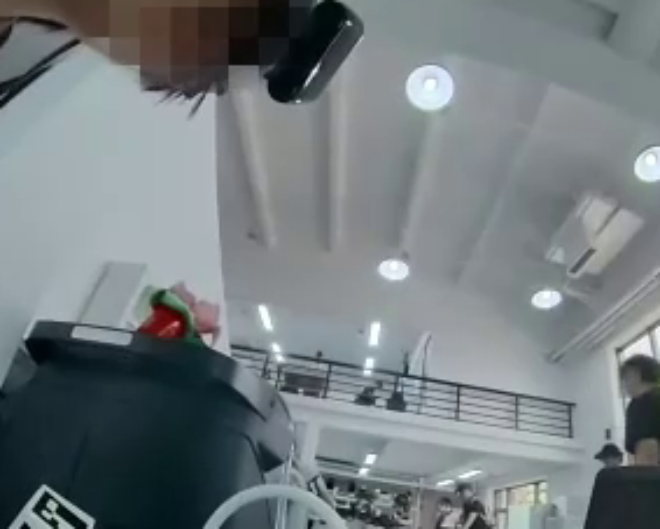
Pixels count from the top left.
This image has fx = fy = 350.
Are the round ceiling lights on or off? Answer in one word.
On
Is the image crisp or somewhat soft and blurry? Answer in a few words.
Somewhat soft and blurry
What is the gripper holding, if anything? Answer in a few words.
Nothing visible; no gripper in view
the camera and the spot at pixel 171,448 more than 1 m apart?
no
